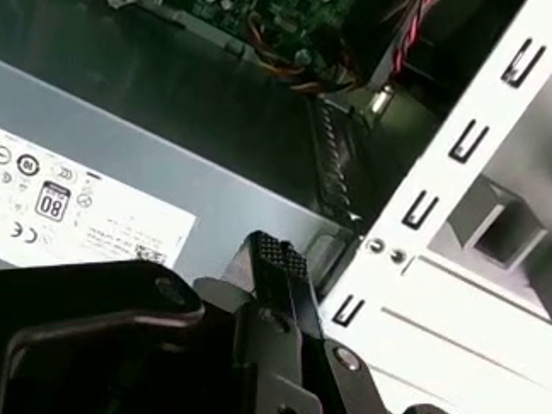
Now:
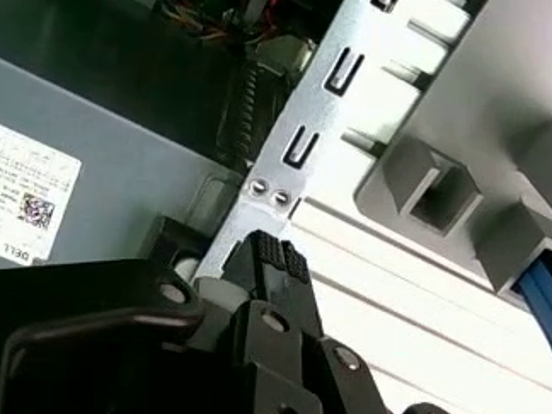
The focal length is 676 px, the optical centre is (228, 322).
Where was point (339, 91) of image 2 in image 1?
[462, 159]
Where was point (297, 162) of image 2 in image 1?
[415, 224]
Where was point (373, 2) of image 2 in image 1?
[503, 79]
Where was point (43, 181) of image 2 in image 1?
[156, 234]
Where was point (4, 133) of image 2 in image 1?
[122, 189]
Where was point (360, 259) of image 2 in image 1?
[414, 287]
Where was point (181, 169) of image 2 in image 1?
[292, 224]
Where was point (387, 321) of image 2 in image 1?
[438, 346]
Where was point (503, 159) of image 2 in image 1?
out of view
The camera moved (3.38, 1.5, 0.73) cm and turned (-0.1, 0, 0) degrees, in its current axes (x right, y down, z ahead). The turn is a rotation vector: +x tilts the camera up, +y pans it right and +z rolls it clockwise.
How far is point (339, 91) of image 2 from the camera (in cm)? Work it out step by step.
In image 1: (462, 159)
Lens distortion: small
Corrected for the turn = (462, 159) rotated by (0.1, 0, 0) degrees = (462, 158)
Disparity in x = 462 - 339 = 123 px
Pixels from centre = 462 - 228 = 234 px
Depth = (focal length * move right - pixels from centre * move ahead) / disparity = (676 * 3.38 - 234 * 0.73) / 123 = (2284.88 - 170.82) / 123 = 2114.06 / 123 = 17.2 cm
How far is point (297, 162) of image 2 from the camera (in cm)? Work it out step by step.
In image 1: (415, 224)
Lens distortion: small
Corrected for the turn = (415, 224) rotated by (0.1, 0, 0) degrees = (415, 223)
Disparity in x = 415 - 297 = 118 px
Pixels from centre = 415 - 228 = 187 px
Depth = (focal length * move right - pixels from centre * move ahead) / disparity = (676 * 3.38 - 187 * 0.73) / 118 = (2284.88 - 136.51) / 118 = 2148.37 / 118 = 18.2 cm
